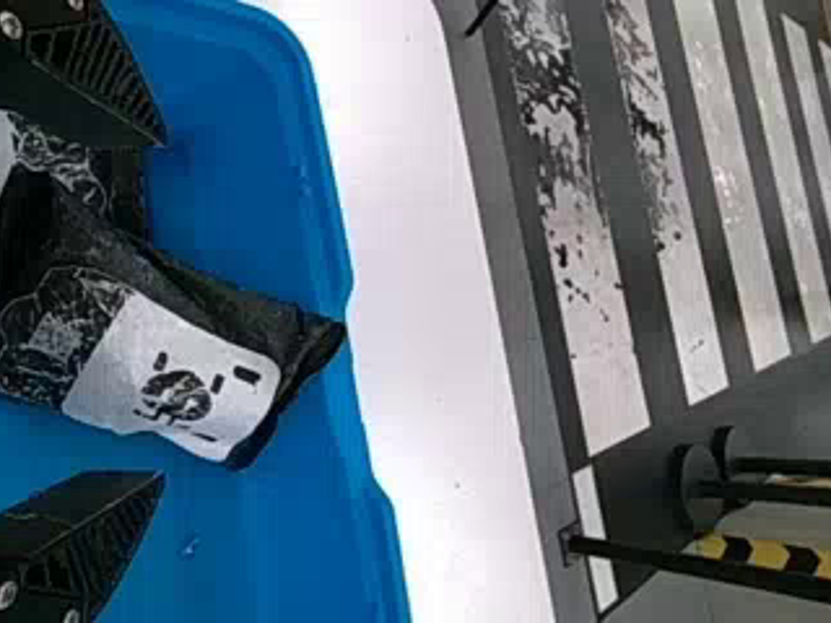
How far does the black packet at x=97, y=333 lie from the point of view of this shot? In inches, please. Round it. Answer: 7 inches
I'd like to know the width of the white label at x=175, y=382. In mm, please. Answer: 41 millimeters
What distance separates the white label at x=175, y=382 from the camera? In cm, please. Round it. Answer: 20 centimeters
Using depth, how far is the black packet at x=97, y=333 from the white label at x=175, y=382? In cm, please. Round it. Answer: 3 centimeters
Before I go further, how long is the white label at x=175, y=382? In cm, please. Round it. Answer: 6 centimeters
